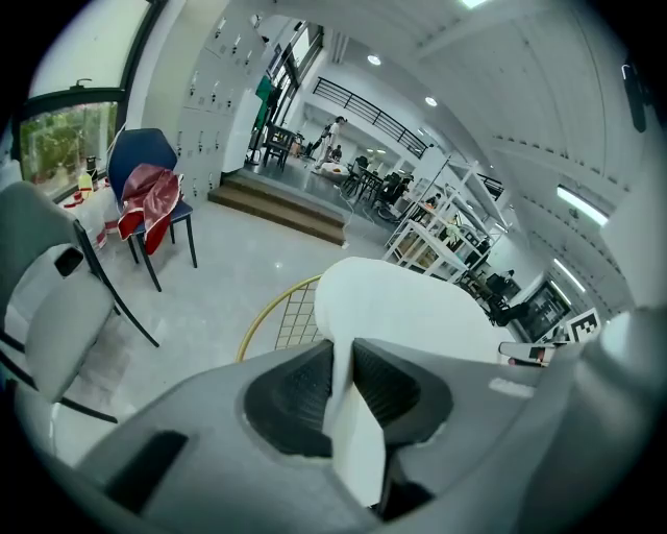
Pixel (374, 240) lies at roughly 9.1 ft from the camera.
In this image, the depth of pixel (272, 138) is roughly 7.5 ft.
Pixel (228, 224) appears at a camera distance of 4.4 ft.
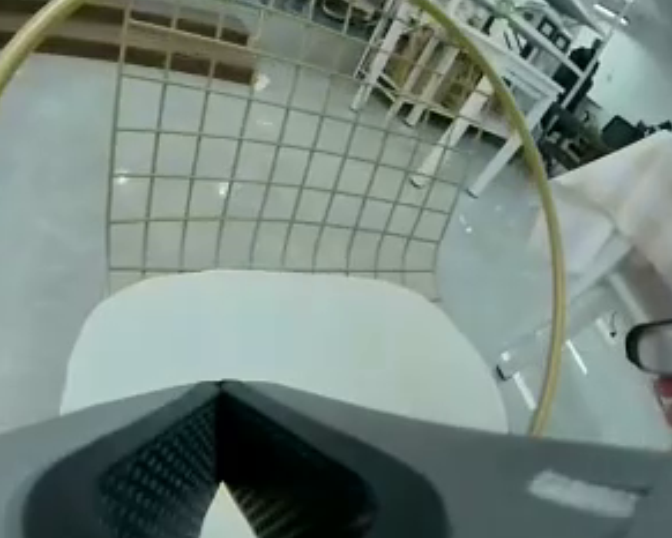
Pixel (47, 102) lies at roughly 2.9 ft from the camera.
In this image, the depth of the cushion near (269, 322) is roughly 1.0 ft.
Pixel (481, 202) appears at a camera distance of 6.8 ft.
